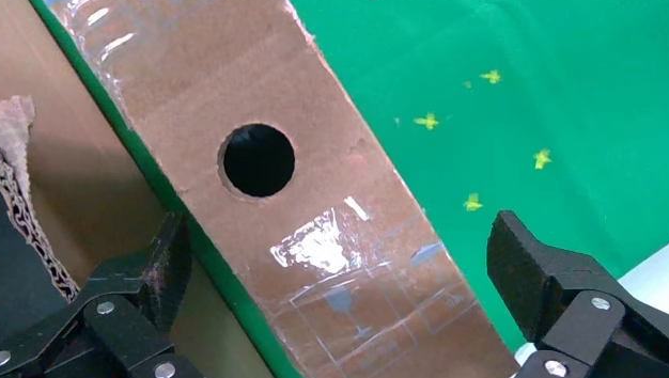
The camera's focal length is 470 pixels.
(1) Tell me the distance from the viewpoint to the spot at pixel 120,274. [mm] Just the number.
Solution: 117
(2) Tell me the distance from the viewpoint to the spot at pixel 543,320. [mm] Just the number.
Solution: 126
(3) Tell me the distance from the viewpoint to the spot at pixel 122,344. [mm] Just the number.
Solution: 91
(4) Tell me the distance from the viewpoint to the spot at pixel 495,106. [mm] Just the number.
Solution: 400
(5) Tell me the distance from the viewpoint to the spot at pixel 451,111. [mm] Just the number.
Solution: 393
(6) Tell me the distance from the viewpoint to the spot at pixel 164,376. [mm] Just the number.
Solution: 83
